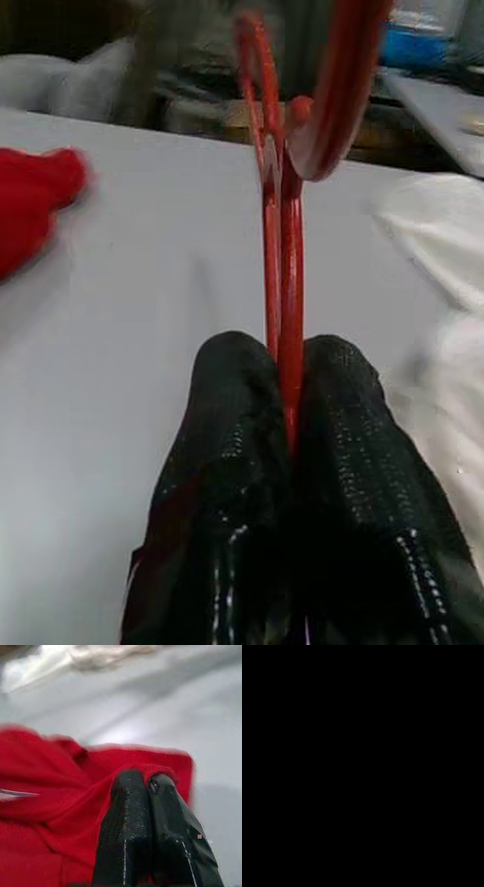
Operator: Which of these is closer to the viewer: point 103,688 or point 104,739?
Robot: point 104,739
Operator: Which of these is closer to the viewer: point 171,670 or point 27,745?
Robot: point 27,745
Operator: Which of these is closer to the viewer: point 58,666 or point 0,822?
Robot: point 0,822
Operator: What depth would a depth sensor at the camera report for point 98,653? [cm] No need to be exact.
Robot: about 44 cm
